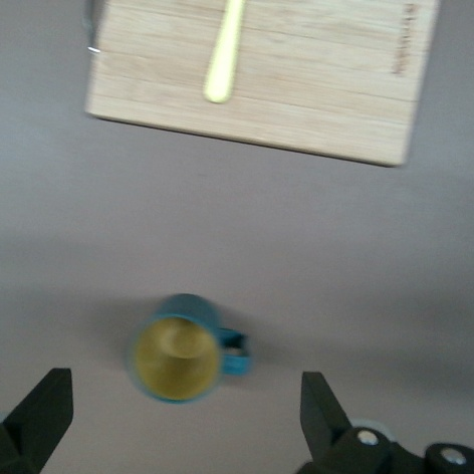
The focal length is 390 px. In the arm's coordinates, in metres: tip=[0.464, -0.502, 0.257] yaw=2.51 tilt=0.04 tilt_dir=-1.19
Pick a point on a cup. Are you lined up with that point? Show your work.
Cup: at (180, 347)
Going straight down, the gripper lands at: (212, 286)
Error right in the picture ≈ -0.036 m
Error up in the picture ≈ -0.067 m
Picture right, in the arm's axes = (cos(yaw), sin(yaw)) = (cos(2.51), sin(2.51)) = (-0.807, 0.590)
Picture up, in the arm's axes = (-sin(yaw), cos(yaw)) = (-0.590, -0.807)
Move = error right · picture right + error up · picture up = -0.036 · (-0.807, 0.590) + (-0.067) · (-0.590, -0.807) = (0.069, 0.033) m
Goal = tip + move = (0.464, -0.502) + (0.069, 0.033) = (0.533, -0.469) m
Length of the move = √(0.069² + 0.033²) = 0.076 m
Lined up (within 0.02 m)? 0.076 ≥ 0.02, so no
